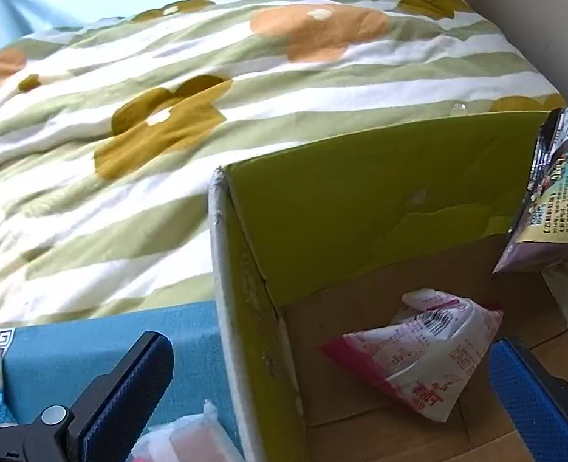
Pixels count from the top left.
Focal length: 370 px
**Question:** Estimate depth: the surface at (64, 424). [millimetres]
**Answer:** Estimated at 68 mm.

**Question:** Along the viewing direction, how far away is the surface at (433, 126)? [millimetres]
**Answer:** The surface at (433, 126) sits about 199 mm away.

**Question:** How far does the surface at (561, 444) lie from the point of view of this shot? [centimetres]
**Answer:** About 7.1 cm.

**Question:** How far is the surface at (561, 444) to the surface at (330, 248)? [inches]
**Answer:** The distance is about 7.7 in.

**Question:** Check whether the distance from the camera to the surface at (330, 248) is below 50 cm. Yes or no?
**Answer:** yes

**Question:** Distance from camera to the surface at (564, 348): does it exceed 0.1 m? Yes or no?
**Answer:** yes

